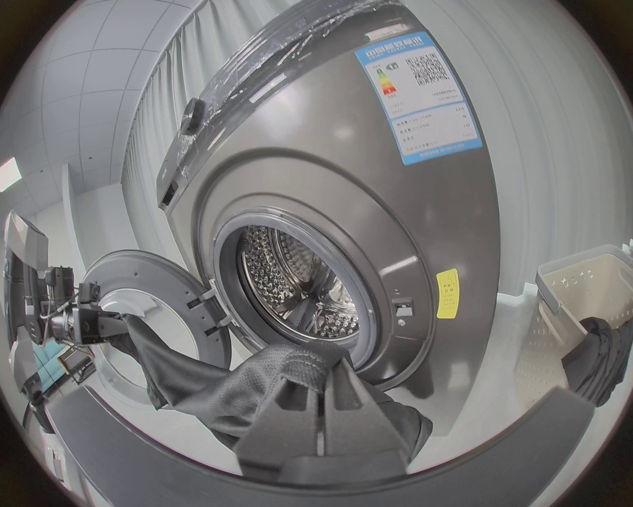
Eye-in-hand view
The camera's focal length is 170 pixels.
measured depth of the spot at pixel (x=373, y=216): 0.151 m.
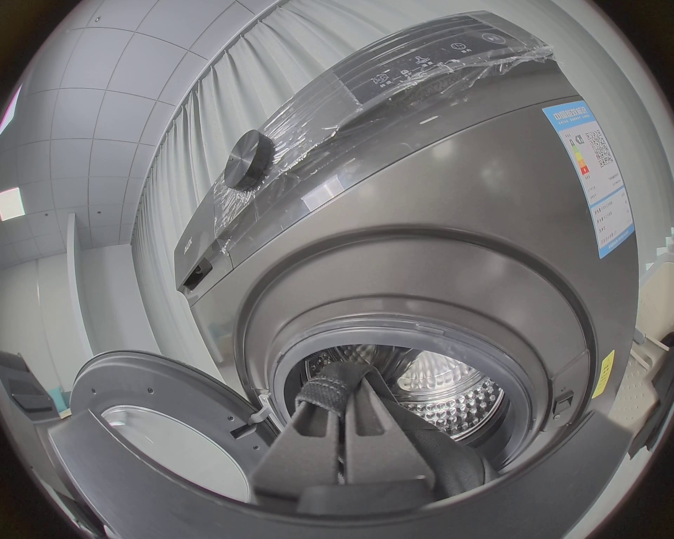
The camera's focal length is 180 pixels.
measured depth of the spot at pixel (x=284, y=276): 0.176 m.
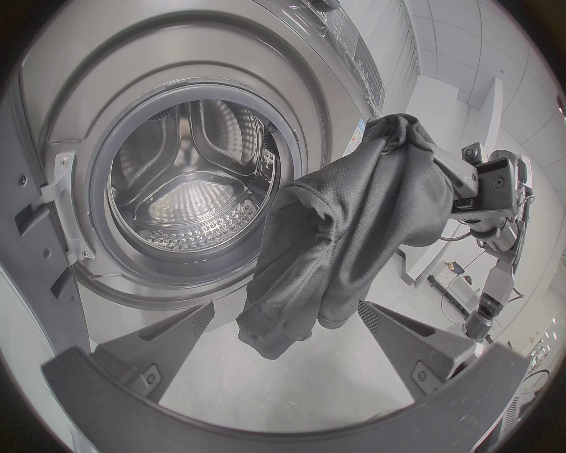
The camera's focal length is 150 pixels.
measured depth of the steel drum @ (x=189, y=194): 0.437 m.
